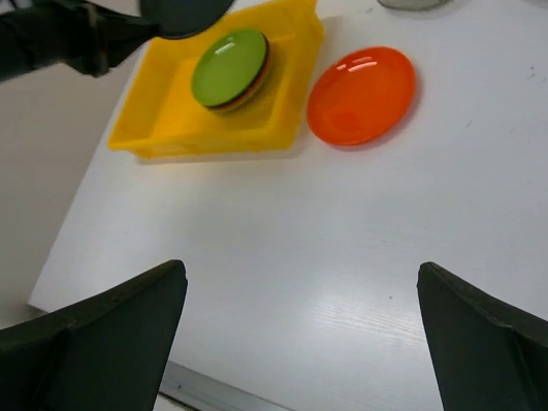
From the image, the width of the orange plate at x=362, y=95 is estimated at 15.1 centimetres.
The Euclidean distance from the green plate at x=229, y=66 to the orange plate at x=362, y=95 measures 25.3 centimetres.
